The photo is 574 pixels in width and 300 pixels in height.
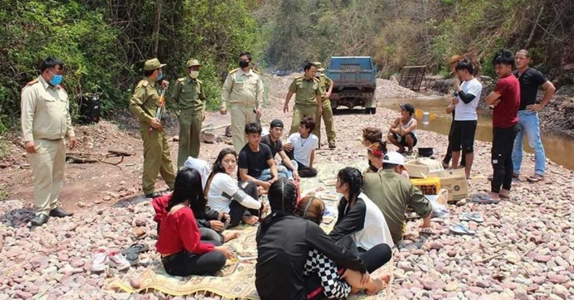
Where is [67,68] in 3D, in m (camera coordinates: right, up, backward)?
(-4.08, 1.53, -8.83)

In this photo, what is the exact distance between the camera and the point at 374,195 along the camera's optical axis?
399 centimetres

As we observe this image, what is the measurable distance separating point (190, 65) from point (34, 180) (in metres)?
2.45

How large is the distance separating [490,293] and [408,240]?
0.98 metres

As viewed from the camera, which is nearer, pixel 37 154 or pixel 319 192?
pixel 37 154

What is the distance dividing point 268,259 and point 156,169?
3.21 metres

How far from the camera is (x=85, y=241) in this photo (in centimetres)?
442

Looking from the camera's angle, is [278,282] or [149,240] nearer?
[278,282]

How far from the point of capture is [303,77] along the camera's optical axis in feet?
27.2

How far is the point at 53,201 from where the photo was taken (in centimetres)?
511

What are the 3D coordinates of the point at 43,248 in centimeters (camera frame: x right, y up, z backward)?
(-221, -90, -432)

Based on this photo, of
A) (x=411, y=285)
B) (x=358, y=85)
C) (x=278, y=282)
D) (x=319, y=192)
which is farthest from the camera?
(x=358, y=85)

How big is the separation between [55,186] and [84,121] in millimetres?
4443

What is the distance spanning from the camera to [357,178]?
356cm

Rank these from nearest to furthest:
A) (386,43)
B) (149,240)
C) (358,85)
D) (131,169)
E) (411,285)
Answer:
1. (411,285)
2. (149,240)
3. (131,169)
4. (358,85)
5. (386,43)

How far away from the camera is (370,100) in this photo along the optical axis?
1531cm

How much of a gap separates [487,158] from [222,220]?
550cm

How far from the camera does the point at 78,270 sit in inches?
148

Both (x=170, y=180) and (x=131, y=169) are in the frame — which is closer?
(x=170, y=180)

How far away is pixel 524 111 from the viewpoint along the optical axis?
589cm

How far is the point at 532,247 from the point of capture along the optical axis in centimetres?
408

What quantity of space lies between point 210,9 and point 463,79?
10.2 meters

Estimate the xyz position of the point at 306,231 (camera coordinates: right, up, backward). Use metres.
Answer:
(0.12, -0.50, -2.90)
